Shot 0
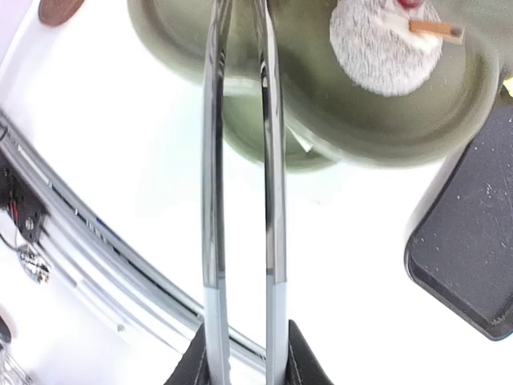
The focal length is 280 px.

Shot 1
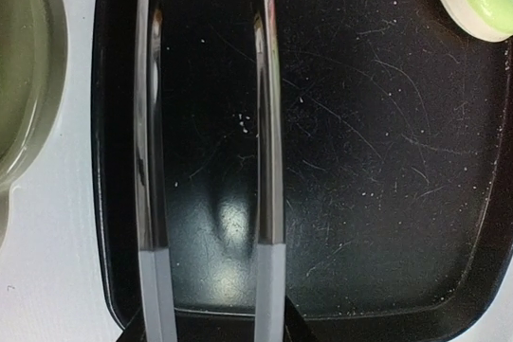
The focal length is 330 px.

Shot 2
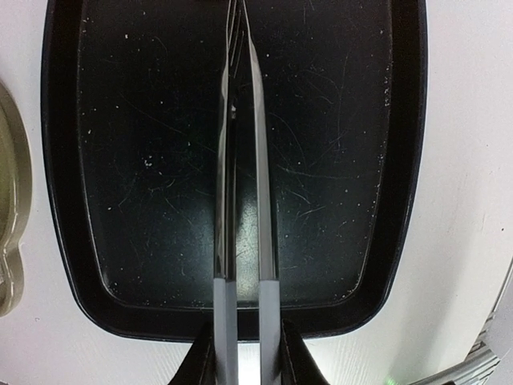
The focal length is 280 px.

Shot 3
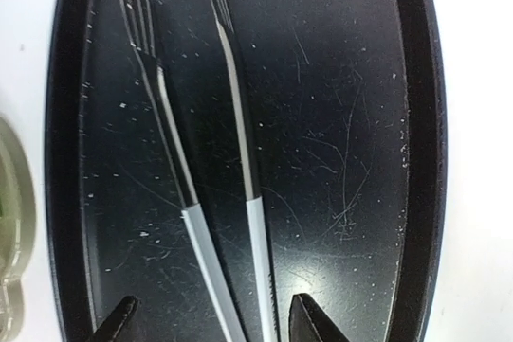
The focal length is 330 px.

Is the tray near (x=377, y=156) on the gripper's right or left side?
Right
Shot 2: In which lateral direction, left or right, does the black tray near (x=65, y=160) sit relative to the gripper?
Left
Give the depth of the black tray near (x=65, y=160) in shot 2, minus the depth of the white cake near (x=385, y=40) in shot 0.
6.1 cm
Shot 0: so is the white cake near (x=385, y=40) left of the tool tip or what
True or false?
False
